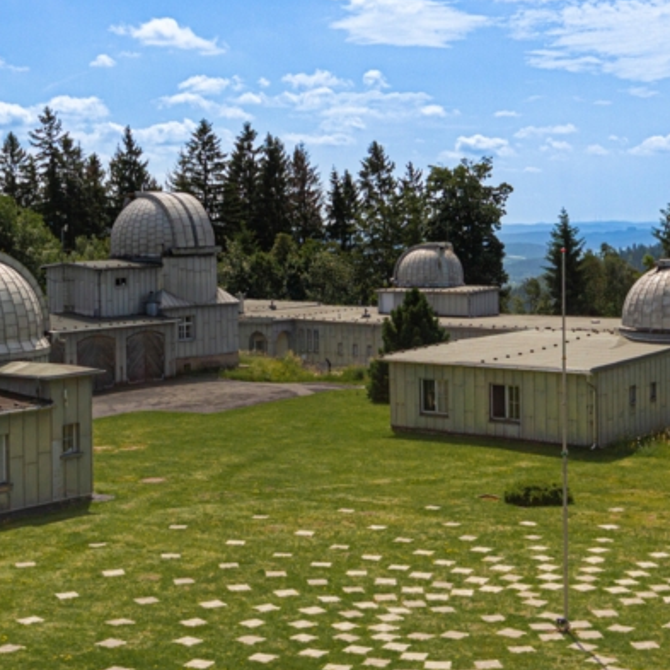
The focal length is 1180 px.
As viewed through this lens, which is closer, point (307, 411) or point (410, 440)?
point (410, 440)

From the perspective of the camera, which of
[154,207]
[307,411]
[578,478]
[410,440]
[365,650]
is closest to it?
[365,650]

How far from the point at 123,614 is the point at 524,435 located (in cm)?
2186

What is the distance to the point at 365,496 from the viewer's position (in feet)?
100.0

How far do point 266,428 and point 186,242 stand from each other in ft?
69.9

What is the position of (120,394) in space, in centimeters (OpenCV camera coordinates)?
(-973, 270, 5303)

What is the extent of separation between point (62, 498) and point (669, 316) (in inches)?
1000

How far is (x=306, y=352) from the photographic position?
232 feet

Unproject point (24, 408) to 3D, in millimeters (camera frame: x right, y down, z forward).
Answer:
(-7456, 1760, 28072)

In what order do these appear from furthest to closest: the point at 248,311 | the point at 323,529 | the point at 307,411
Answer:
the point at 248,311 → the point at 307,411 → the point at 323,529

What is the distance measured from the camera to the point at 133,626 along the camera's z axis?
18.9m

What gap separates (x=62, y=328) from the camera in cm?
5307

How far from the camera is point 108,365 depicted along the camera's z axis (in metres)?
56.3

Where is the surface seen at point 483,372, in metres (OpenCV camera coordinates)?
(4.99, 1.27, 39.79)

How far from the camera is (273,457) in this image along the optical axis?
120 ft

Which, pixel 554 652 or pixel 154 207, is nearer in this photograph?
pixel 554 652

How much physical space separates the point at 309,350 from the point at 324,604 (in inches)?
1988

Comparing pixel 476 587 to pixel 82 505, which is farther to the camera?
pixel 82 505

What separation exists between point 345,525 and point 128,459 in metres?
11.7

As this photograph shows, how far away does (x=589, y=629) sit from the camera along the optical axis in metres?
18.7

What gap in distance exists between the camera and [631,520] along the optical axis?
2751cm

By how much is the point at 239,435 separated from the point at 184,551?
56.2ft

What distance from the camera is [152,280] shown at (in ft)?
198
